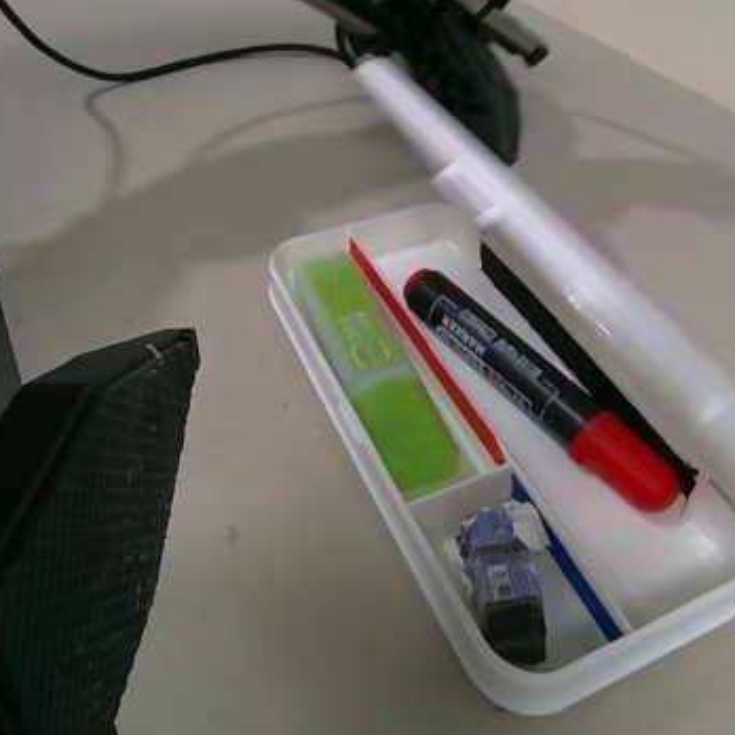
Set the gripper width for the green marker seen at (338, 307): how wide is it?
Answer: 0.9 inches.
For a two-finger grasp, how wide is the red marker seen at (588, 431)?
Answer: 0.6 inches.
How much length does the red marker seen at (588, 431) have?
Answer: 4.7 inches.
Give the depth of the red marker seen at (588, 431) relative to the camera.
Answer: 10.1 inches.
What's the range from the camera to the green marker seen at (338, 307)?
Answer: 12.1 inches.
